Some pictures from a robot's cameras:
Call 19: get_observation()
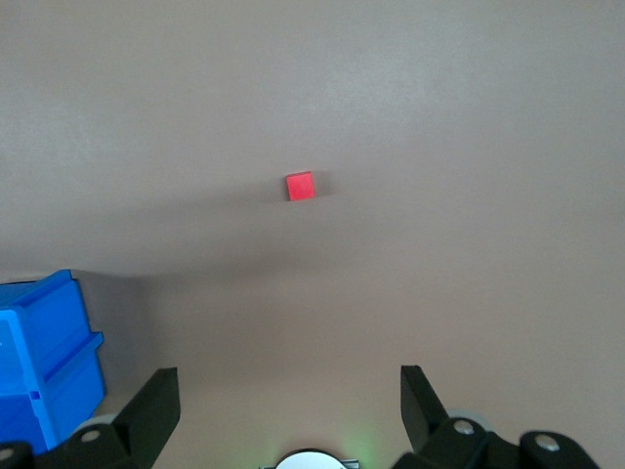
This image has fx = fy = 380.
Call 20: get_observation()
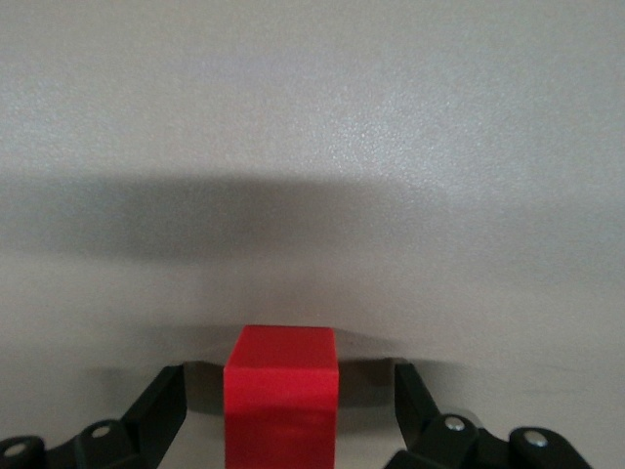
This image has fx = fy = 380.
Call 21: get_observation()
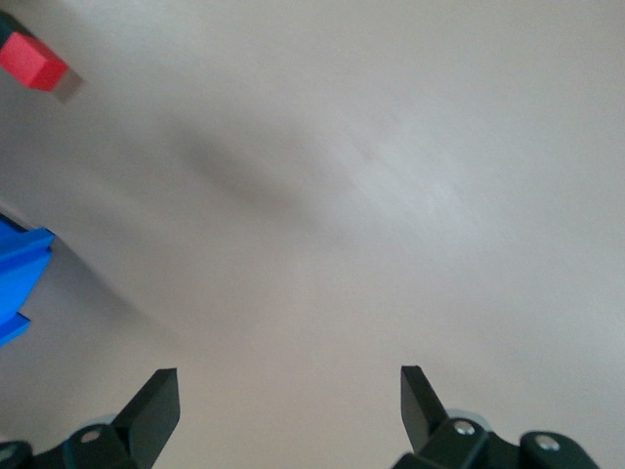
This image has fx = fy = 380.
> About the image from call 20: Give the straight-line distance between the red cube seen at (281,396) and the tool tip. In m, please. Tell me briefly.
Something like 0.050m.
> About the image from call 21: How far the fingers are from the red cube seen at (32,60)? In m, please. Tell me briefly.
Looks like 0.400m.
